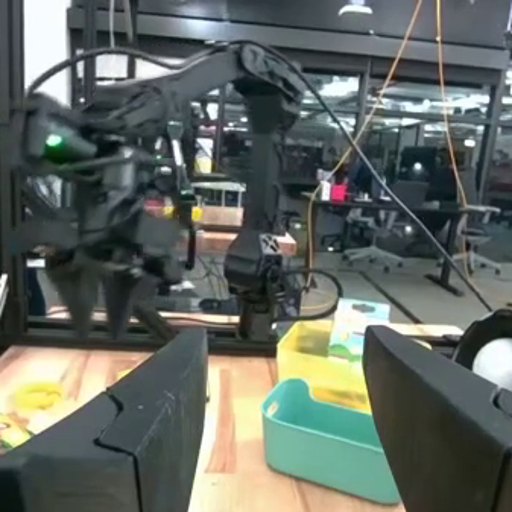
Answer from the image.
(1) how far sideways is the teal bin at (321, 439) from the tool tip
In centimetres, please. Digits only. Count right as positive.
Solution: 5.5
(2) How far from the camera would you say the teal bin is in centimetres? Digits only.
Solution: 44.3
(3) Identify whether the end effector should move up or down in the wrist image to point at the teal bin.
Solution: down
